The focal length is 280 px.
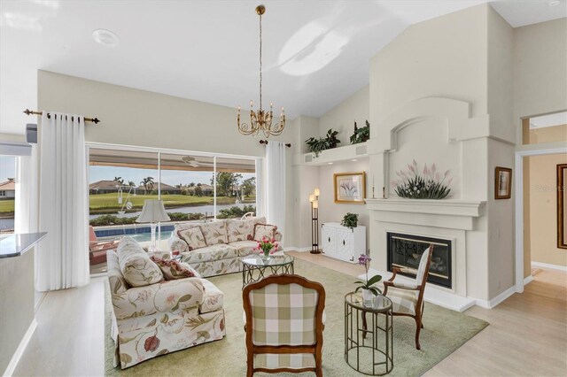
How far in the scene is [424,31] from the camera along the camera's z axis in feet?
13.9

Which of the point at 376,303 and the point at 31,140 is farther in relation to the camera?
the point at 31,140

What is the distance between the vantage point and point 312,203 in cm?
699

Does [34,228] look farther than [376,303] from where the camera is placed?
Yes

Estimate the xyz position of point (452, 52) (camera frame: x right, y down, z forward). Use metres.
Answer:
(2.40, -1.93, 3.91)

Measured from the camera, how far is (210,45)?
4230 mm

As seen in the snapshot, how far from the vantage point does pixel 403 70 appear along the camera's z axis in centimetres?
449

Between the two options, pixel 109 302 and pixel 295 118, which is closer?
pixel 109 302

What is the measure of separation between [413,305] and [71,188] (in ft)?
16.8

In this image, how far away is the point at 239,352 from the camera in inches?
103

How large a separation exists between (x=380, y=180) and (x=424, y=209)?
933 millimetres

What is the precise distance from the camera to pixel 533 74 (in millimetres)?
3918

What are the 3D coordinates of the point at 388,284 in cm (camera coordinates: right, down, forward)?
(107, 98, 280)

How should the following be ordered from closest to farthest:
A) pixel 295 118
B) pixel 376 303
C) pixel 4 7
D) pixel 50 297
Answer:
1. pixel 376 303
2. pixel 4 7
3. pixel 50 297
4. pixel 295 118

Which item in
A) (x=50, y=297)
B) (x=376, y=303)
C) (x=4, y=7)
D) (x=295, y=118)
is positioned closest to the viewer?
(x=376, y=303)

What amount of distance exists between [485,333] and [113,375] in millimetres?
3634

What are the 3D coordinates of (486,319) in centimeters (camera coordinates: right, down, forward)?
(240, 155, 324)

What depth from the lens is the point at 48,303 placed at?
3756 millimetres

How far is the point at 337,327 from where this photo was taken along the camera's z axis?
3.08m

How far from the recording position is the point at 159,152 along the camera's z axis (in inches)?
217

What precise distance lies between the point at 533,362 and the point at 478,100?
299 cm

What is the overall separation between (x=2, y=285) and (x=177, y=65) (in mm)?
3762

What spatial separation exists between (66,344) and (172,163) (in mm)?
3590
